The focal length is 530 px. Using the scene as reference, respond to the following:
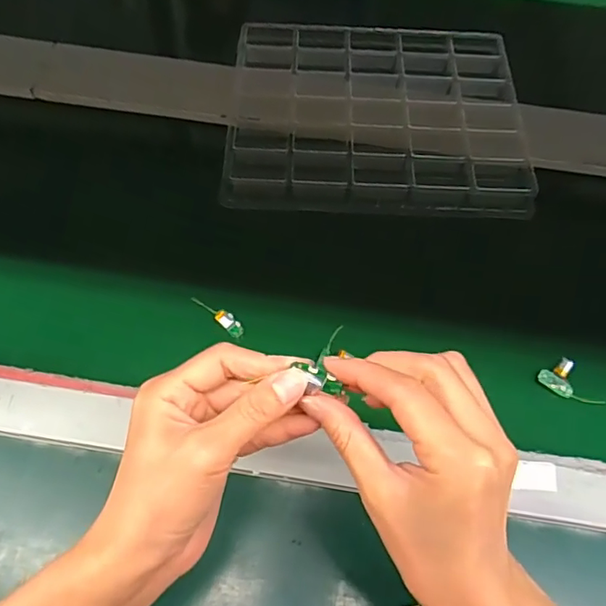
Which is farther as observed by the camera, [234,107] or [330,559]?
[234,107]

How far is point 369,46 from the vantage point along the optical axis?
0.58m

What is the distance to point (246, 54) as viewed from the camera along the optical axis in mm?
580

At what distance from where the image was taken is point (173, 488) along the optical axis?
0.23 m

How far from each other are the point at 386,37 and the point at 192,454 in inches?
20.62

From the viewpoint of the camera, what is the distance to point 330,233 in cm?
71.9

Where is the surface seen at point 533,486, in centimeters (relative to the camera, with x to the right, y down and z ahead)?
(16.5, 13.1, 37.8)

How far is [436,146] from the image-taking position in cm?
50.9

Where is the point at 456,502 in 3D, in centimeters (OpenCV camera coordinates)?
(6.3, 8.2, 21.6)

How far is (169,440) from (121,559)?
0.171 ft

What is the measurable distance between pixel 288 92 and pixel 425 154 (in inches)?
6.09

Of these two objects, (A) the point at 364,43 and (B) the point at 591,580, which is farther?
(A) the point at 364,43

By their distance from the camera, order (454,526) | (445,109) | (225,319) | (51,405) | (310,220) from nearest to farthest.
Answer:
(454,526), (51,405), (225,319), (445,109), (310,220)

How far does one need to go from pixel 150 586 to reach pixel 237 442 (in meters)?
0.07

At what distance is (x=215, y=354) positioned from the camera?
0.26 m

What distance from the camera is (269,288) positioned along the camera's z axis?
73.8 centimetres

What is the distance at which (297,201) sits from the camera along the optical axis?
0.50 metres

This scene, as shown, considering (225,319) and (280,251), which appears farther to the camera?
(280,251)

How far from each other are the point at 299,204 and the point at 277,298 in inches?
10.03

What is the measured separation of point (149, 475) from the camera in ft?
0.77

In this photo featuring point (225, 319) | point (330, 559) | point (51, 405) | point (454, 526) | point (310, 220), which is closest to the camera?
point (454, 526)

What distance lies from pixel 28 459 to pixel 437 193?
413mm

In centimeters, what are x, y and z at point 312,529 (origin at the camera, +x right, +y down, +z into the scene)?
(0.6, 15.5, 35.9)
